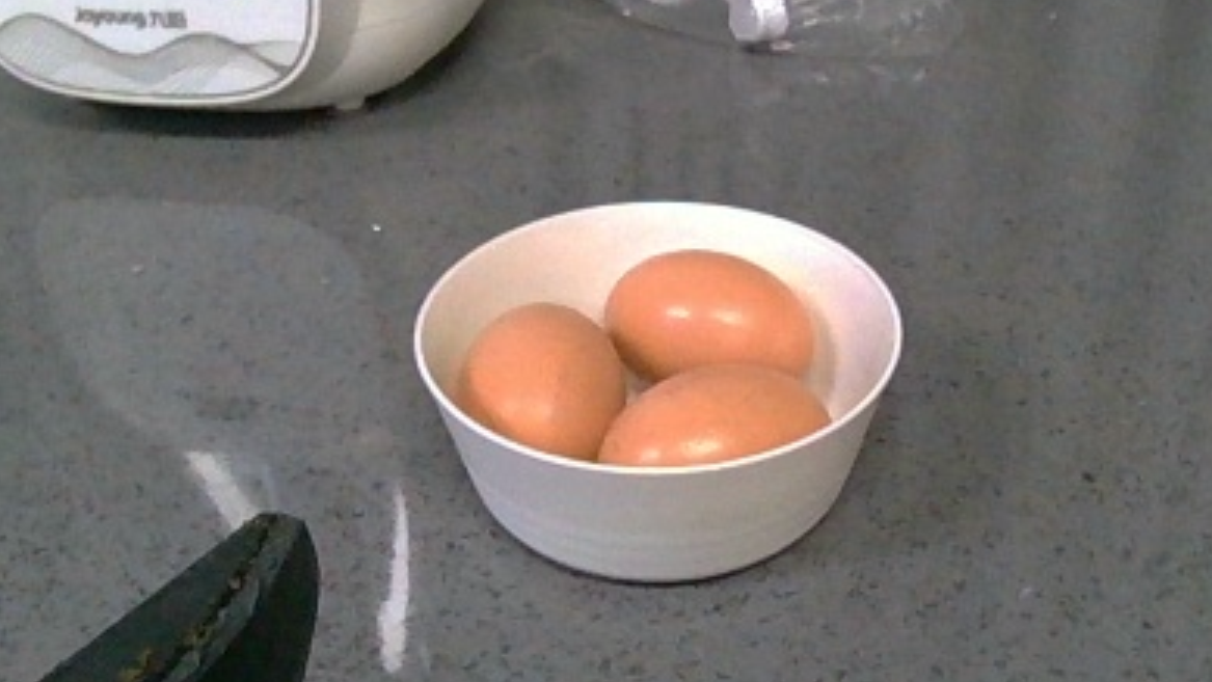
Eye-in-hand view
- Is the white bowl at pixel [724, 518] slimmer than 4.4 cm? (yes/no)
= No
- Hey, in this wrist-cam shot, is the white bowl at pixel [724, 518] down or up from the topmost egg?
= down
